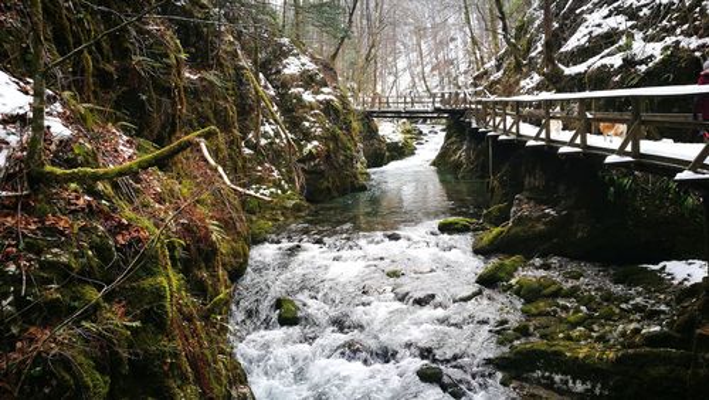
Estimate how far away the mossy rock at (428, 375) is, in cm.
731.6
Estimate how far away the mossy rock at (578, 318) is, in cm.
808.6
